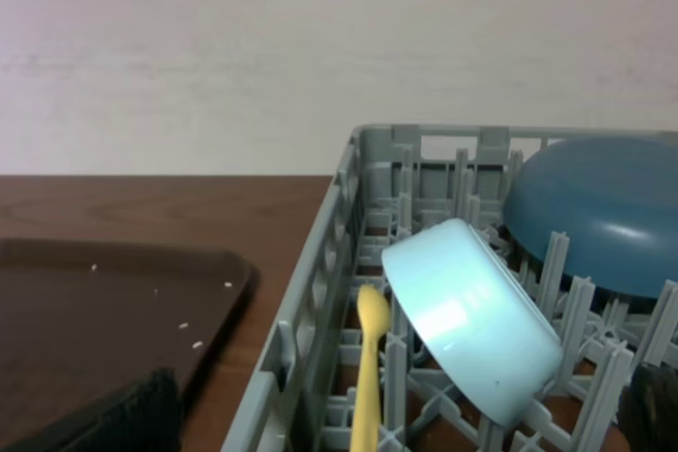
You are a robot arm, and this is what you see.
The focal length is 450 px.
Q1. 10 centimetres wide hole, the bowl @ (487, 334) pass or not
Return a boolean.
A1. true

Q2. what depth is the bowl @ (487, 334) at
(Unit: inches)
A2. 8.1

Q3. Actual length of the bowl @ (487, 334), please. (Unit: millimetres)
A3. 100

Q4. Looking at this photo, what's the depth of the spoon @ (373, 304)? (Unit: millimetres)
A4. 326

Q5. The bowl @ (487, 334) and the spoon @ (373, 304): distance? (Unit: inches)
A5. 5.2

